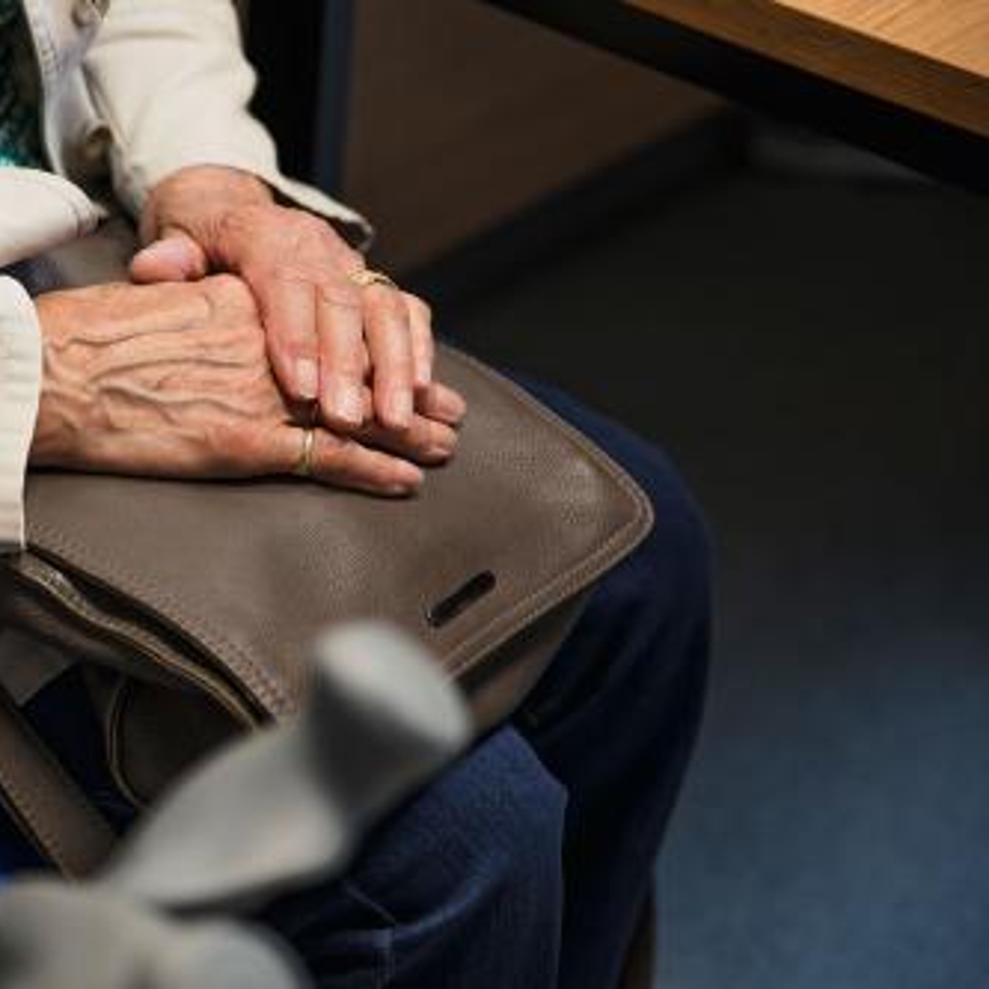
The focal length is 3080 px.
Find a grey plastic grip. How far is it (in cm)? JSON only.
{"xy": [301, 782], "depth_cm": 82.8}
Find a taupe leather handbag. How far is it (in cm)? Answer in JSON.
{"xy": [262, 598], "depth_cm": 124.1}
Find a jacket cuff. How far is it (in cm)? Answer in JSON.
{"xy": [10, 420], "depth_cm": 125.1}
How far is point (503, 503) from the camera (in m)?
1.318
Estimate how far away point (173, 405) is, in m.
1.298
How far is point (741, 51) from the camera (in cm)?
137.9
